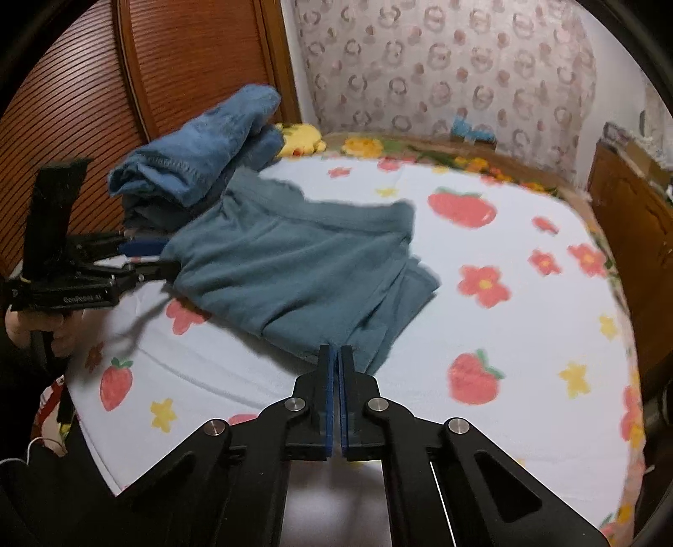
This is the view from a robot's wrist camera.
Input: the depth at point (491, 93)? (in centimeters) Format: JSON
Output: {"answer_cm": 116.0}
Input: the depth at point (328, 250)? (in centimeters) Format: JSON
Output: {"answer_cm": 19.3}
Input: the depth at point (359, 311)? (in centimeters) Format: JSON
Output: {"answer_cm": 16.2}
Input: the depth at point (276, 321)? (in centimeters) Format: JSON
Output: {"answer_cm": 16.1}
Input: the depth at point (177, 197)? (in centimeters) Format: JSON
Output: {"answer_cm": 25.3}
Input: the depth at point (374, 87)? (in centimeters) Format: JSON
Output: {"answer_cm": 154.0}
